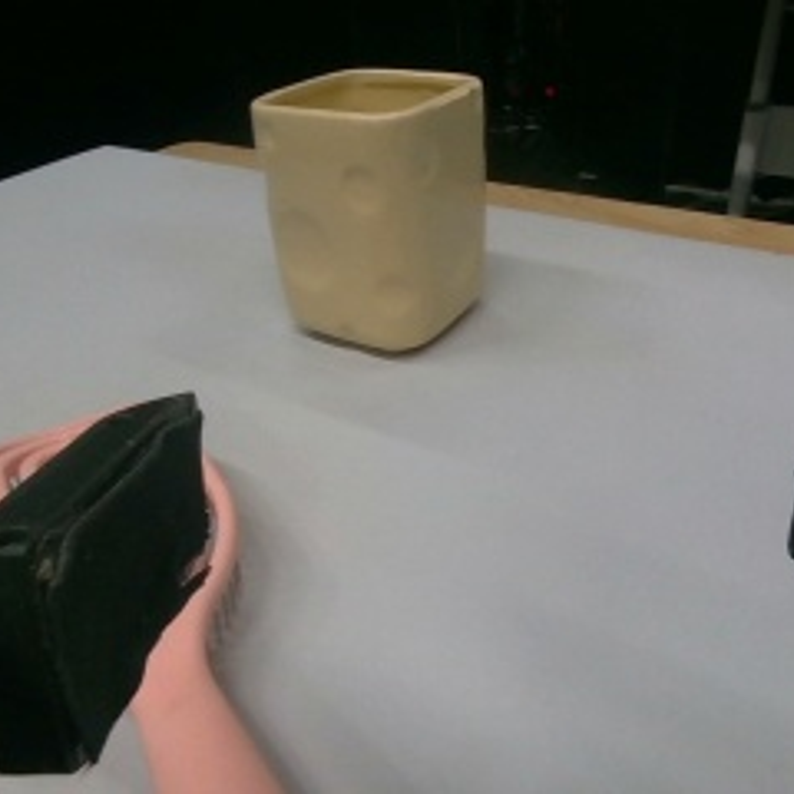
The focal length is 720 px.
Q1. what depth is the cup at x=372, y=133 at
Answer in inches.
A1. 10.9 in.

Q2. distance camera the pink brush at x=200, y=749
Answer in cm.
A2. 15.9 cm.

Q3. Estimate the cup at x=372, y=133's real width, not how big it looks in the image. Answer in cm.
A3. 9.7 cm.

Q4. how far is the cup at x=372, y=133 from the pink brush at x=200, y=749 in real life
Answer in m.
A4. 0.217 m.

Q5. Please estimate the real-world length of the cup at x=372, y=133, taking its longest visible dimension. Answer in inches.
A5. 5.4 in.

